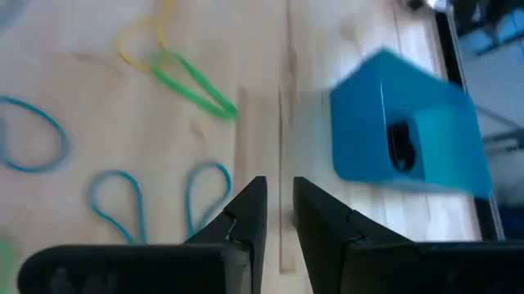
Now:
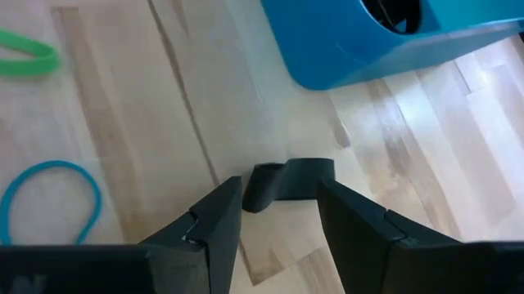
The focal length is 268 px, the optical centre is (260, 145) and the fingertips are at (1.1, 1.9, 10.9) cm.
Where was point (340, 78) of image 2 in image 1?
[359, 179]
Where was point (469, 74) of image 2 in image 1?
[433, 209]
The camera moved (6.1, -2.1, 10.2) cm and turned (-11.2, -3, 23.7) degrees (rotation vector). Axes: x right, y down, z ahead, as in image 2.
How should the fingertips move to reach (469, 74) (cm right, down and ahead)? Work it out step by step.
Match in image 1: (433, 209)
Lens distortion: small
Without the rotation = (433, 209) rotated by (11.2, 3, -23.7) degrees = (454, 78)
Disparity in x = 454 - 469 = -15 px
Pixels from centre = 454 - 260 = 194 px
Depth = (focal length * move right - pixels from centre * move ahead) / disparity = (268 * 6.1 - 194 * 10.2) / (-15) = (1634.8 - 1978.8) / (-15) = -344 / (-15) = 22.9 cm
Right of the camera ~ 18.1 cm
Down from the camera ~ -6.1 cm
Offset = (right, down, depth) - fingertips = (18.1, -6.1, 22.9) - (1.1, 1.9, 10.9) = (17.0, -8.0, 12.0) cm
Would closing now pinch that exact spot? no
